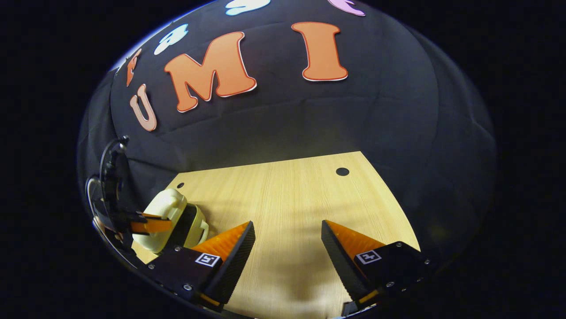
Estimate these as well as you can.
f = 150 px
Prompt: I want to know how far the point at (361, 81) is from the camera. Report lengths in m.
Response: 0.362 m

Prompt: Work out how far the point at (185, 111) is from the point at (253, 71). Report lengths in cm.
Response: 33.0 cm

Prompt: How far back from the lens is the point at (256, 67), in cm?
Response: 34.5 cm

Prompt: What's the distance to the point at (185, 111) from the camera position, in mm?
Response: 454 mm

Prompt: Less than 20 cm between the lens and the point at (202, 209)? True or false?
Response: false

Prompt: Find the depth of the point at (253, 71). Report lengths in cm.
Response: 35.6 cm

